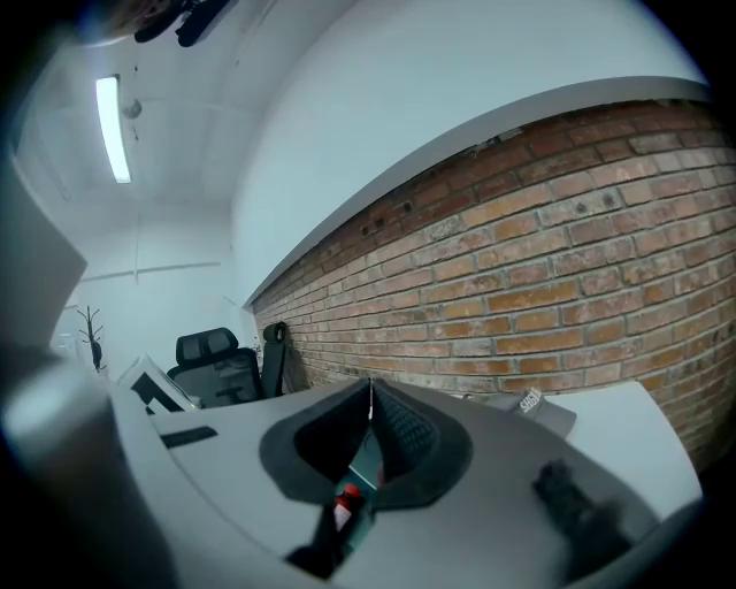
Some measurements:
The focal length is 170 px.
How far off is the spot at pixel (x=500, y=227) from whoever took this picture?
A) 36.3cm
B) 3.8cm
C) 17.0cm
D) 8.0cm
A

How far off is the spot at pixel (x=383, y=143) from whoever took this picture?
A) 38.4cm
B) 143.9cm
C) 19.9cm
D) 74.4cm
A

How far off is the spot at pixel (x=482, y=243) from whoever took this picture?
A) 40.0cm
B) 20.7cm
A

